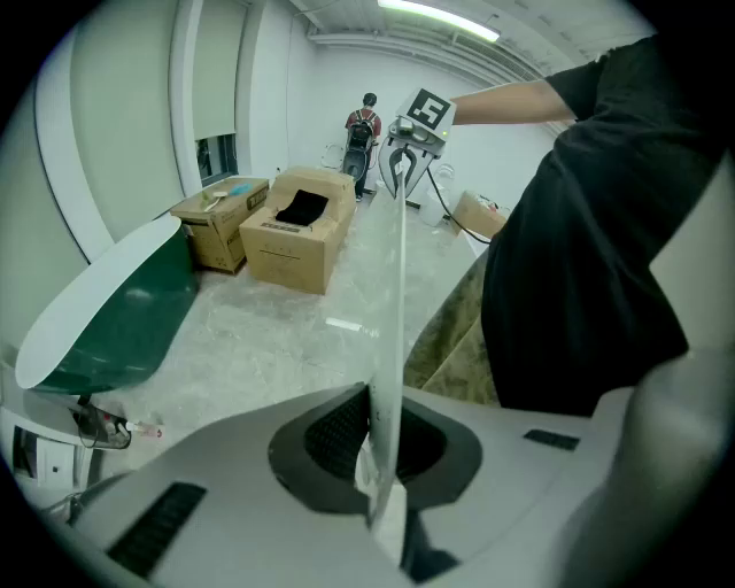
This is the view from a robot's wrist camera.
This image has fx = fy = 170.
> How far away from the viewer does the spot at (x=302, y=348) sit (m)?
0.97 meters
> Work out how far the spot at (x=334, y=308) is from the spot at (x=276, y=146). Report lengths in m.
2.75 meters
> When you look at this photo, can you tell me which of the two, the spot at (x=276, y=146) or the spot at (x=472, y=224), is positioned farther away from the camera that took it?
the spot at (x=472, y=224)
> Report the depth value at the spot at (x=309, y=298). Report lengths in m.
1.23 meters
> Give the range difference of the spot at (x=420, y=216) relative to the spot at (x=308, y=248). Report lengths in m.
2.12 meters
